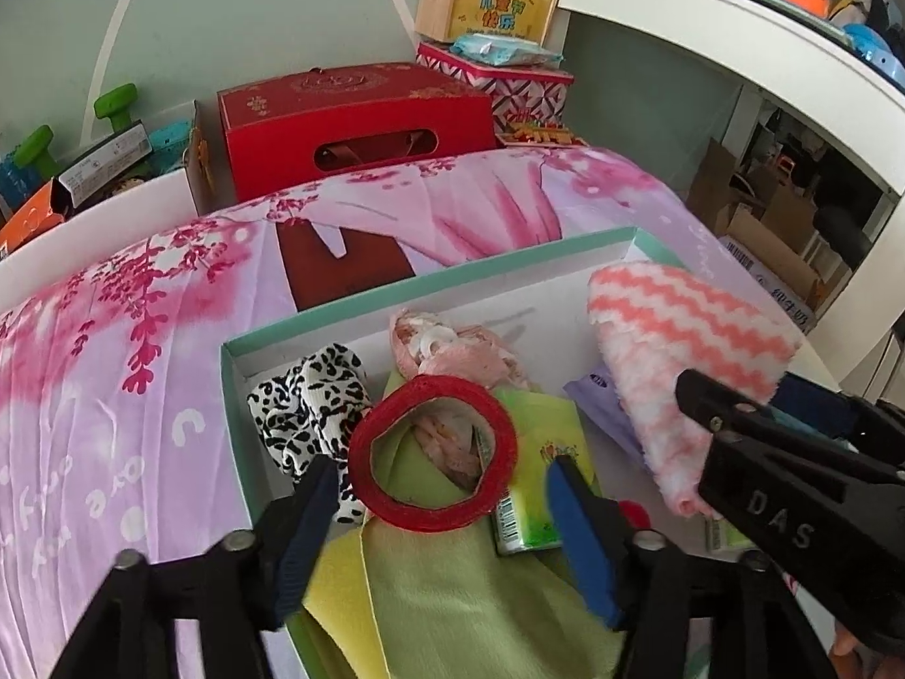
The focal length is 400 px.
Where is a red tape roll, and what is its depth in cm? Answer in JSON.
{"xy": [421, 389], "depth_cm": 13.6}
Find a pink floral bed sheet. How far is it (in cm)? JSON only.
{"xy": [102, 401], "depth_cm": 17.7}
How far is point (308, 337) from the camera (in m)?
0.20
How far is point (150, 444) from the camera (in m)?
0.17
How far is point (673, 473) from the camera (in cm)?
14.2
